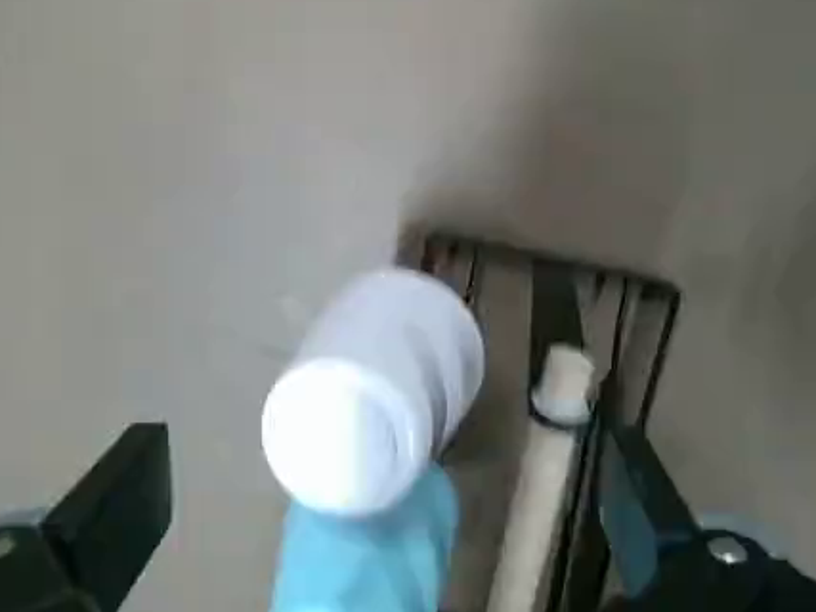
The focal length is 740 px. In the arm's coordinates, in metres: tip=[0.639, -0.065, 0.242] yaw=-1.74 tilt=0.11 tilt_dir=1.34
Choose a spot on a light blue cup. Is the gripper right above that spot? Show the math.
Light blue cup: pixel (362, 578)
Spot straight below the gripper: (473, 237)
Offset right in the picture ~ -0.029 m
Offset up in the picture ~ -0.097 m
Picture right, in the arm's axes = (cos(yaw), sin(yaw)) = (cos(-1.74), sin(-1.74)) = (-0.168, -0.986)
Picture up, in the arm's axes = (-sin(yaw), cos(yaw)) = (0.986, -0.168)
Move = offset right * picture right + offset up * picture up = -0.029 * (-0.168, -0.986) + (-0.097) * (0.986, -0.168) = (-0.091, 0.045) m
Target = tip + move = (0.639, -0.065) + (-0.091, 0.045) = (0.548, -0.020) m
Distance to move = sqrt((-0.091)**2 + 0.045**2) = 0.102 m
Lined up (within 0.02 m)? 0.102 >= 0.02, so no
